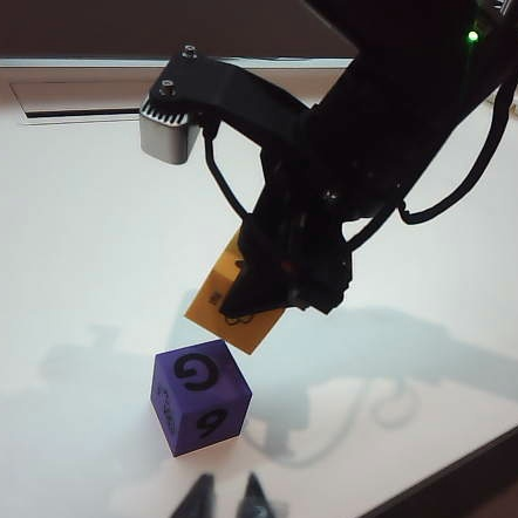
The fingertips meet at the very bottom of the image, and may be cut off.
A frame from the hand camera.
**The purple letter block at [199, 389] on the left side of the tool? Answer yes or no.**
yes

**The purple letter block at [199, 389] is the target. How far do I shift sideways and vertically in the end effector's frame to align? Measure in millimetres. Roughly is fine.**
left 46 mm; down 147 mm

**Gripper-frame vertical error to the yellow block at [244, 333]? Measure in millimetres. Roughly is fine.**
down 111 mm

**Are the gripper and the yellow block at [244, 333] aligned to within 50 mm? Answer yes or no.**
no

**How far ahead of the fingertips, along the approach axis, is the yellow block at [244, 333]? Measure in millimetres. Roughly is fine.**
approx. 213 mm

